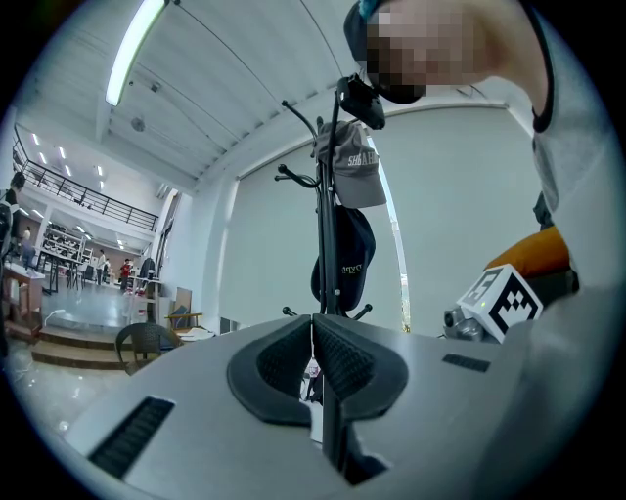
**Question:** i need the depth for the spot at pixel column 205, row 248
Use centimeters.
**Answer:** 146.3 cm

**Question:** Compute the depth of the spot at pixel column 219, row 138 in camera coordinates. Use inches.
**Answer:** 59.0 in

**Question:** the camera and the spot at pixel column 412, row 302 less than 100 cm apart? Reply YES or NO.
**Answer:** YES

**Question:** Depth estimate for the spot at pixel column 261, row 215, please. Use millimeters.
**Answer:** 1435 mm

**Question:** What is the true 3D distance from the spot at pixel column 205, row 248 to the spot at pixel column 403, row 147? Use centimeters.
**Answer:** 214.0 cm

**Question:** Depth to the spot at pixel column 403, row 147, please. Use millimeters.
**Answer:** 911 mm

